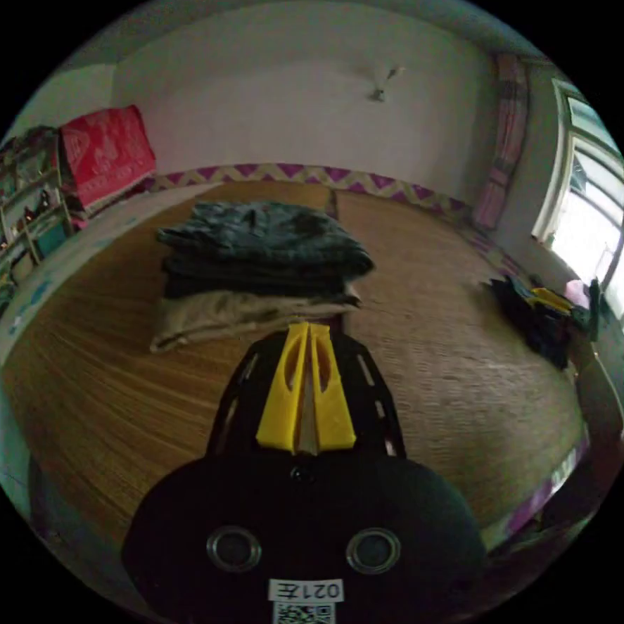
* **camera distance pixel (144, 247) minus the woven mat @ (427, 373):** 240 mm
* **pixel (423, 186) camera distance:** 1578 mm
* **pixel (209, 353) distance from viewpoint:** 325 mm
* **line length the woven mat @ (427, 373) to pixel (449, 278):** 498 mm
* **pixel (449, 278) z distance from camera:** 666 mm
